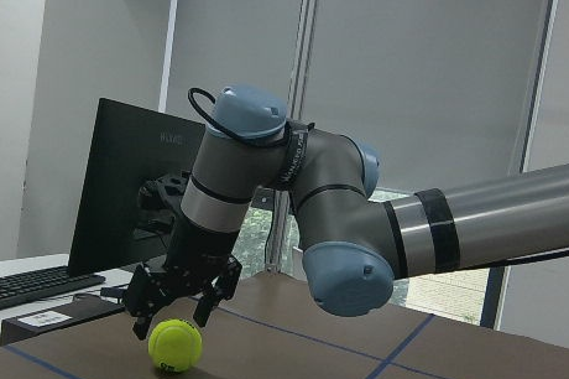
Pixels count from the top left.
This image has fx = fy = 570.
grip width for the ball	7 centimeters
